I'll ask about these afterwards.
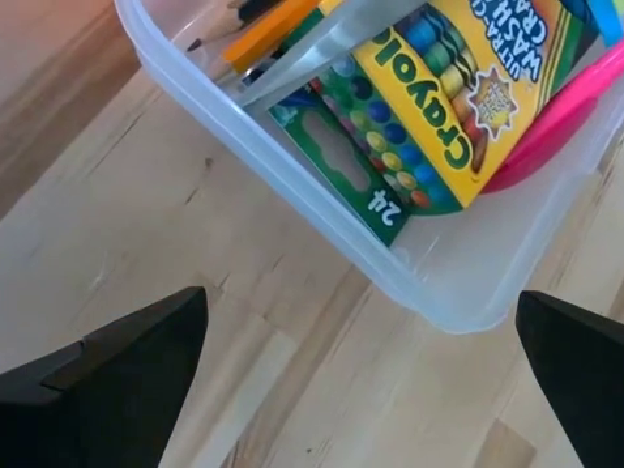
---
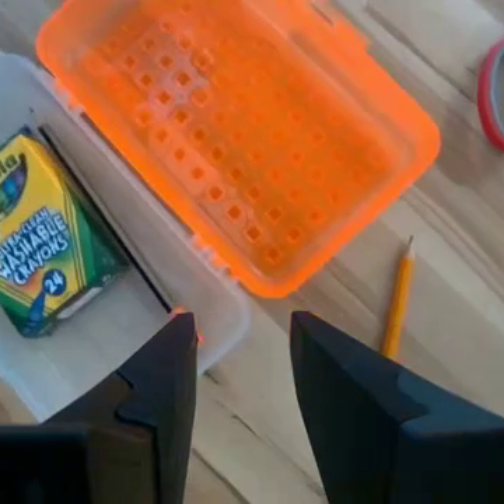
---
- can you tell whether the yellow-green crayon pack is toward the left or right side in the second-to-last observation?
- Right
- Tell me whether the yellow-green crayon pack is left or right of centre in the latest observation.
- Left
